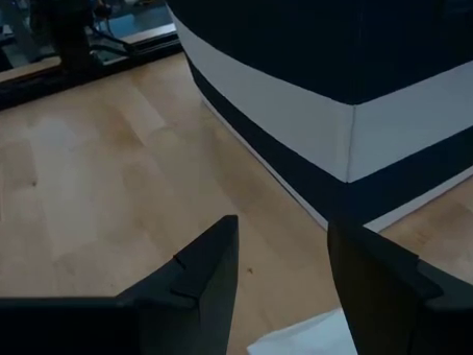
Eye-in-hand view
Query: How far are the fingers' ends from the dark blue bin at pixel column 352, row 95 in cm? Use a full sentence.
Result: Right now, the dark blue bin at pixel column 352, row 95 is 9.8 cm from the gripper tips.
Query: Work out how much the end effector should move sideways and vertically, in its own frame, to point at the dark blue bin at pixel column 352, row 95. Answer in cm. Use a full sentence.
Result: The sideways and vertical offset from the gripper's axis to the dark blue bin at pixel column 352, row 95 is 4.0 cm right and 2.9 cm up.
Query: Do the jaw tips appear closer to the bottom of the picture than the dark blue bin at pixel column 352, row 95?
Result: Yes.
